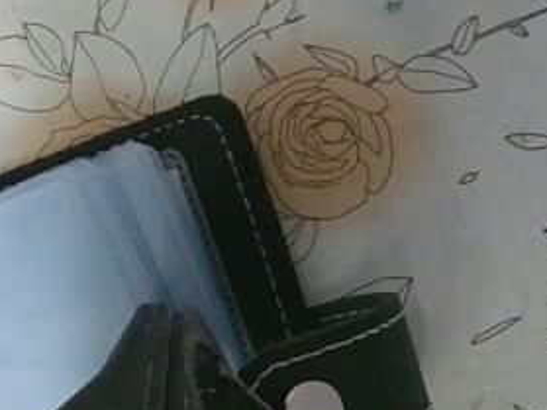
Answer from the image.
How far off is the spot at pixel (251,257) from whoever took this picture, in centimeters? 14.8cm.
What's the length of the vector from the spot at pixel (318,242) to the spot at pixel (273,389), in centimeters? 2.7cm.
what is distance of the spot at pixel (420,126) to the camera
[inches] 5.6in.
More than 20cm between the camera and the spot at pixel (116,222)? No.
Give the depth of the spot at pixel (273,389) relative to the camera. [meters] 0.140m.
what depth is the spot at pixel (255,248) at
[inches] 5.8in.
